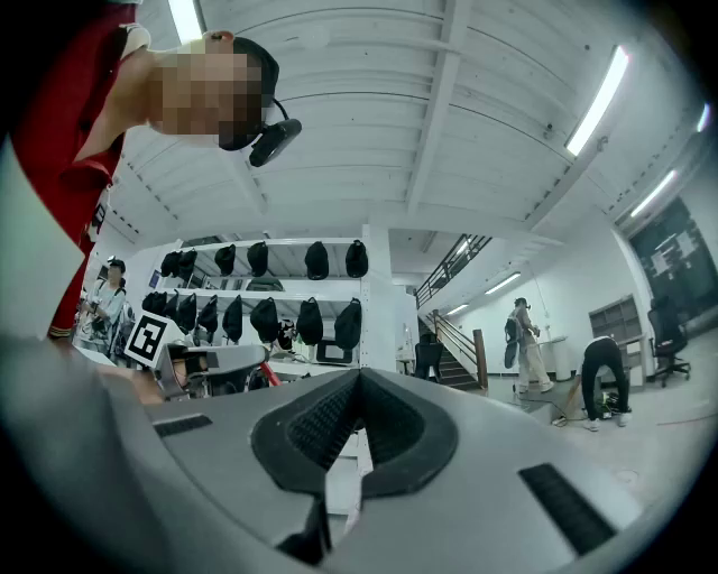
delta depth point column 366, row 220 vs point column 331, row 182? Approx. 1.3 feet
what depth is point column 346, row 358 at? Approx. 3.4 feet
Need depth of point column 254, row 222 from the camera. Approx. 7.4 feet
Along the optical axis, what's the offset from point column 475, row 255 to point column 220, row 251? Approx. -7.7 feet
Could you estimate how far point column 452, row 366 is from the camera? Approx. 11.7 feet
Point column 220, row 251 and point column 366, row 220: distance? Approx. 5.6 feet
